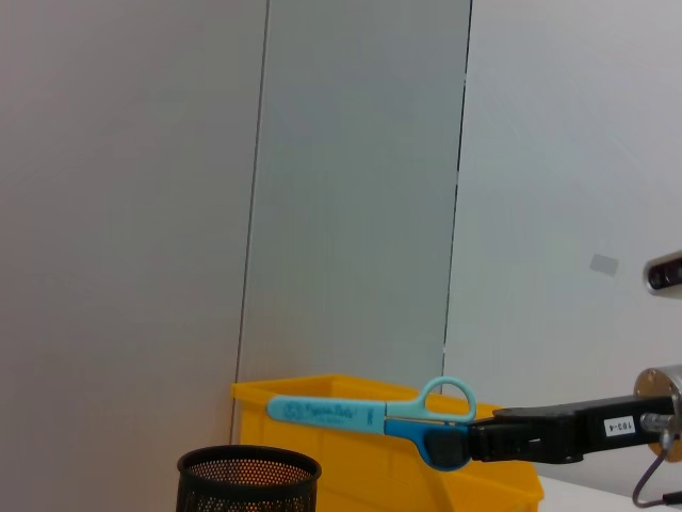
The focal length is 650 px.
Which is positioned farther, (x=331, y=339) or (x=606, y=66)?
(x=606, y=66)

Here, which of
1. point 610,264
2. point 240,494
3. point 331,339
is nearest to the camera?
point 240,494

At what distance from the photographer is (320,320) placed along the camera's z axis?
0.672 m

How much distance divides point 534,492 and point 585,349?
1.094ft

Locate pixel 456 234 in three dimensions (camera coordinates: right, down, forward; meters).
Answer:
(0.172, -0.034, 0.911)

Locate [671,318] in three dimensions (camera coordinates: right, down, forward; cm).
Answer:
(38.9, 6.9, 75.5)

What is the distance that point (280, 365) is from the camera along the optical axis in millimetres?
625

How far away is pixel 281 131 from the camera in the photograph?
61.1cm

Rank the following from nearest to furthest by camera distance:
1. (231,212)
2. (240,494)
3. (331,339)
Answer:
1. (240,494)
2. (231,212)
3. (331,339)

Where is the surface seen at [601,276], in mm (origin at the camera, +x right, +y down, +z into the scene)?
(327, 23, 801)

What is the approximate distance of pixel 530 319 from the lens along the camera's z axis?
2.770 feet

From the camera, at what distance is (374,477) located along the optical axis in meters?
0.459

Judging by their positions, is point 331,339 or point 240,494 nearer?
point 240,494

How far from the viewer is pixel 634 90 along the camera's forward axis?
79.7 centimetres

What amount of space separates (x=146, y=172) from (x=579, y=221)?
0.557 m

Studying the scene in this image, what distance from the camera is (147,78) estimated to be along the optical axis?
489mm

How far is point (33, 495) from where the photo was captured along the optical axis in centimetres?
43.5

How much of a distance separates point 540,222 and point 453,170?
0.141 meters

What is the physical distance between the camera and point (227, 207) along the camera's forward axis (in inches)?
22.05

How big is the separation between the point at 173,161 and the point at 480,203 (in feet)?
1.655

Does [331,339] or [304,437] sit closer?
[304,437]

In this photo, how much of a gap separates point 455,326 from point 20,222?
0.619 metres

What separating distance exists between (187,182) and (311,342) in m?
0.224
